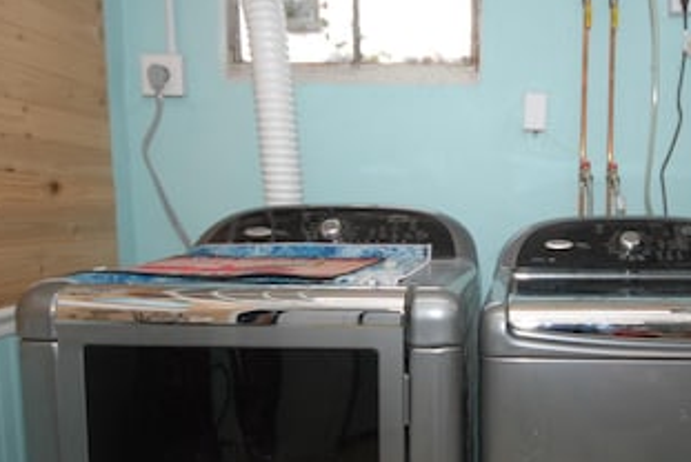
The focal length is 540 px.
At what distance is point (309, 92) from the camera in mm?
1747

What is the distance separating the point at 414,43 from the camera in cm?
172

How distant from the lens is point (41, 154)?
1.61m

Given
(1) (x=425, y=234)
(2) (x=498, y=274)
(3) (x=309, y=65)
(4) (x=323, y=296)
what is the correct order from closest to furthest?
(4) (x=323, y=296)
(2) (x=498, y=274)
(1) (x=425, y=234)
(3) (x=309, y=65)

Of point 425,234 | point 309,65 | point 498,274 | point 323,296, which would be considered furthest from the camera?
point 309,65

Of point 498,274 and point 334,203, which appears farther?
point 334,203

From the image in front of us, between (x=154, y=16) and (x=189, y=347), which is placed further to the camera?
(x=154, y=16)

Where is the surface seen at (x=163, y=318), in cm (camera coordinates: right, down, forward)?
(-26, 14, 92)

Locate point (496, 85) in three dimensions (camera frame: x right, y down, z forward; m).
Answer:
(0.47, -0.44, 1.60)

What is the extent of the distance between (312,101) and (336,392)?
1.10 meters

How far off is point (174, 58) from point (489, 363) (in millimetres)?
1415

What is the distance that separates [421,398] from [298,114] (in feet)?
3.75

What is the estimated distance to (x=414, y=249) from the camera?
125 centimetres

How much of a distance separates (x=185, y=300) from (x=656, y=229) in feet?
3.32

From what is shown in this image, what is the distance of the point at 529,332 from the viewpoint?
80 cm

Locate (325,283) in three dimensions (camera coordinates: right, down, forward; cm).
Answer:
(-2, 9, 92)

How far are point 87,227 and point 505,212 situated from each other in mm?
1196

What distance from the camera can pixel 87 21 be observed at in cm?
179

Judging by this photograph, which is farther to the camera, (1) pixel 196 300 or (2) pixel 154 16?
(2) pixel 154 16

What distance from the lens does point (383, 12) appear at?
1747mm

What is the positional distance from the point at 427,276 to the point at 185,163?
109cm

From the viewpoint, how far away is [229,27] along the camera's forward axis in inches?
72.7

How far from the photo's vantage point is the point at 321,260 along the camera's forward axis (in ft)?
3.74
